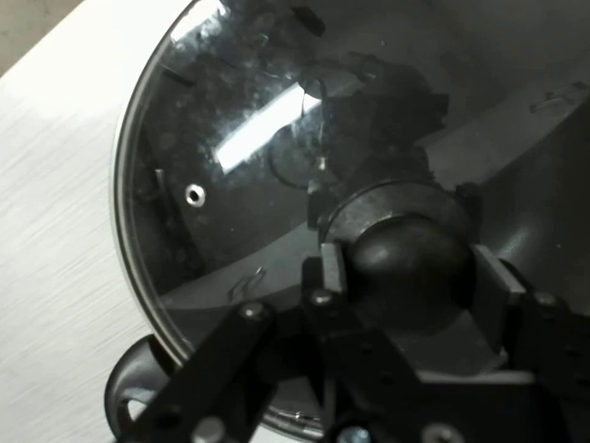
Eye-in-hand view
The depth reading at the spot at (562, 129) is 20.0 centimeters.
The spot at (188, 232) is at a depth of 22.5 centimeters.
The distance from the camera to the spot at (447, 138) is 20.5 centimeters.
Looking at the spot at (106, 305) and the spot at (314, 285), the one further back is the spot at (106, 305).
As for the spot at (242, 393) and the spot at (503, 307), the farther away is the spot at (503, 307).
